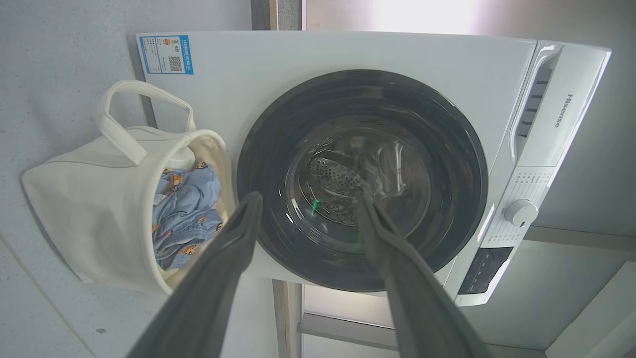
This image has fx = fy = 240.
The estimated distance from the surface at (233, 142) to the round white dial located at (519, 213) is 60.1 cm.
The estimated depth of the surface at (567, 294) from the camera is 157.2 cm.
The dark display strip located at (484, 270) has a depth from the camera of 56.4 cm.
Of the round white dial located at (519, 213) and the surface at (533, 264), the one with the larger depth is the surface at (533, 264).
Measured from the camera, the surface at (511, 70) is 38.9 cm away.
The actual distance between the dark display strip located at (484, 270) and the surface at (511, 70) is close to 44.2 cm.
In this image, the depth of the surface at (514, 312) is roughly 170.9 cm.
